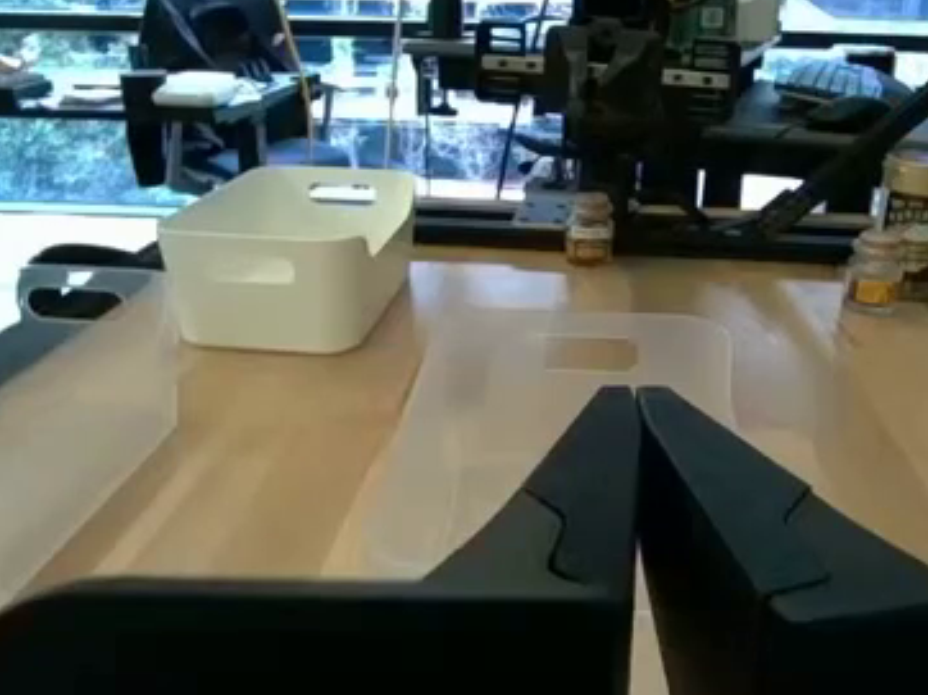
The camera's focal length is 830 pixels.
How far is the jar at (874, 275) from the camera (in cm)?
62.8
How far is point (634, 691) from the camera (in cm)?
29.3
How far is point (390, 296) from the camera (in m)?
0.613
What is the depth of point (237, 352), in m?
0.539
